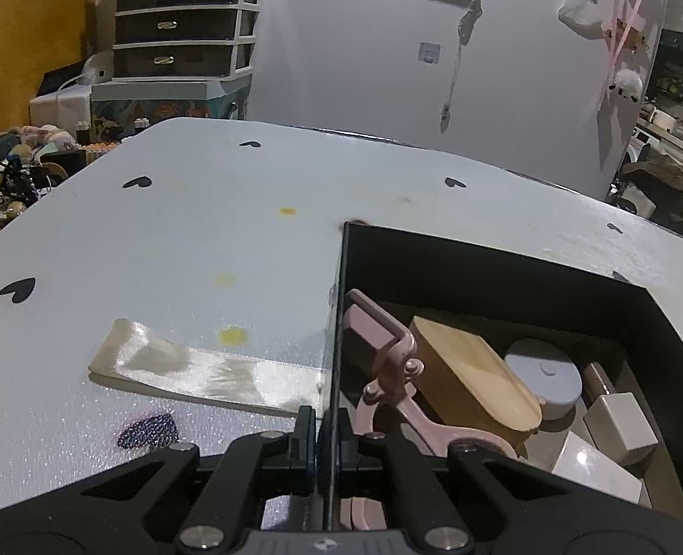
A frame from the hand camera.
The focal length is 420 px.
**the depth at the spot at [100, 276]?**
0.239 m

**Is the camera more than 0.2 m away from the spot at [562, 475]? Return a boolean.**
false

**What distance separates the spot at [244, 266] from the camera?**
0.271 m

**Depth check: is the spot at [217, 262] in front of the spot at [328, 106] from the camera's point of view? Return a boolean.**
true

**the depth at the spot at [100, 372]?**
0.173 m

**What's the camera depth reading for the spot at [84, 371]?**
0.176 m

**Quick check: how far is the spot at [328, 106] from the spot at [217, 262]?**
0.942 m

